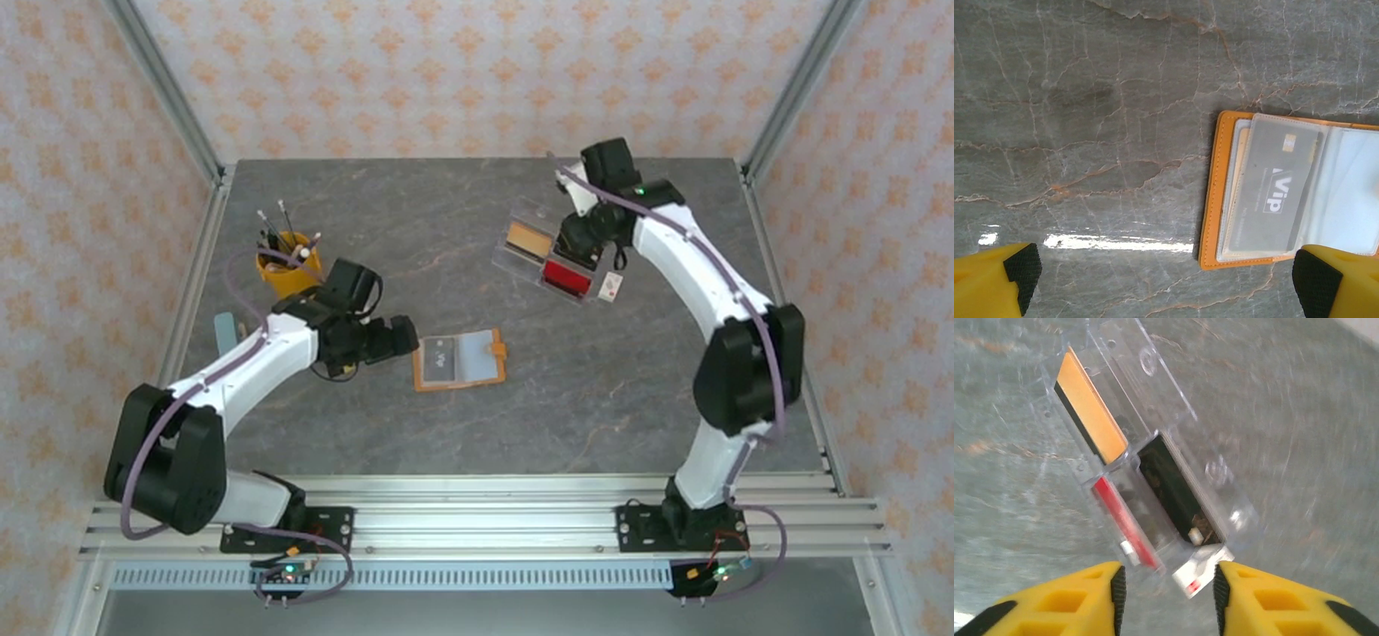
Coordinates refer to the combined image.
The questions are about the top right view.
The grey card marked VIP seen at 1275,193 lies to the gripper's right.
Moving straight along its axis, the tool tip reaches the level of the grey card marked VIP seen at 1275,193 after 7.6 centimeters.
